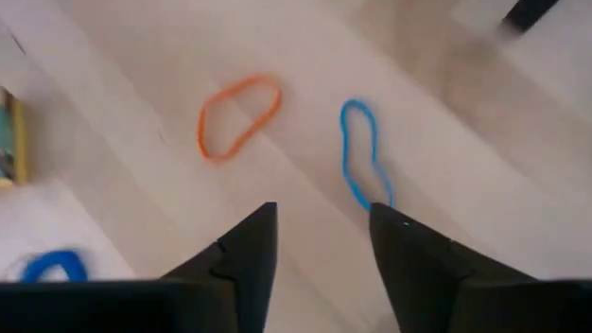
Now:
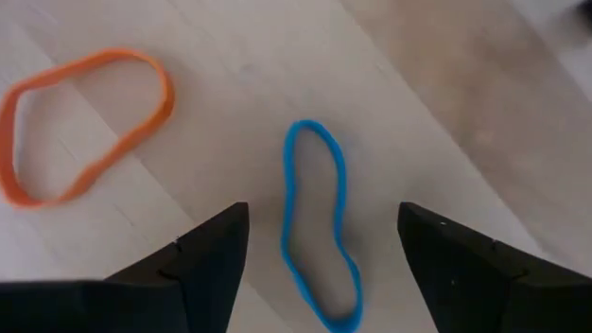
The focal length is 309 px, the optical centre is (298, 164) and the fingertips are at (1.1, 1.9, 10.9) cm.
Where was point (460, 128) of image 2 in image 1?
[443, 94]
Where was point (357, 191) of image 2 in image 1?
[384, 135]
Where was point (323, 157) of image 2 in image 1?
[362, 118]
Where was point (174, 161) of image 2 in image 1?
[282, 133]
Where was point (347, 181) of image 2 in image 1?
[377, 130]
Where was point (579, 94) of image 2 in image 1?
[516, 68]
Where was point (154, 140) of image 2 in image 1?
[271, 123]
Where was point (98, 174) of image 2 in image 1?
[243, 141]
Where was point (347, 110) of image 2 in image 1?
[373, 92]
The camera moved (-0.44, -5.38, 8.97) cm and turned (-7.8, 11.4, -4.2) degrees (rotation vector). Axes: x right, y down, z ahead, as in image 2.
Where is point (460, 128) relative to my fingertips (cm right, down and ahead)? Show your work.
Match in image 1: (443, 94)
Lens distortion: small
With the camera's turn undone = (443, 94) rotated by (7.8, -11.4, 4.2) degrees = (383, 63)
Parallax in x = 383 − 460 = -77 px
Pixels from centre = 383 − 298 = 85 px
Depth = (focal length × move right − pixels from centre × move ahead) / parallax = (309 × (-0.44) − 85 × 8.97) / (-77) = (-135.96 − 762.45) / (-77) = -898.41 / (-77) = 11.7 cm
Right of the camera = (x − centre x) × depth / focal length = (460 − 298) × 11.7 / 309 = 6.1 cm
Down from the camera = (y − centre y) × depth / focal length = (128 − 164) × 11.7 / 309 = -1.4 cm
Offset = (right, down, depth) − fingertips = (6.1, -1.4, 11.7) − (1.1, 1.9, 10.9) = (5.0, -3.3, 0.8) cm
Between the fingers? no
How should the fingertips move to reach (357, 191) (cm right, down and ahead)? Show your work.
Match in image 1: (384, 135)
Lens distortion: small
With the camera's turn undone = (384, 135) rotated by (7.8, -11.4, 4.2) degrees = (325, 98)
Parallax in y = 98 − 191 = -93 px
Pixels from centre = 98 − 164 = -66 px
Depth = (focal length × move down − pixels from centre × move ahead) / parallax = (309 × (-5.38) − (-66) × 8.97) / (-93) = (-1662.42 − (-592.02)) / (-93) = -1070.4 / (-93) = 11.5 cm
Right of the camera = (x − centre x) × depth / focal length = (357 − 298) × 11.5 / 309 = 2.2 cm
Down from the camera = (y − centre y) × depth / focal length = (191 − 164) × 11.5 / 309 = 1.0 cm
Offset = (right, down, depth) − fingertips = (2.2, 1.0, 11.5) − (1.1, 1.9, 10.9) = (1.1, -0.9, 0.6) cm
Between the fingers? maybe
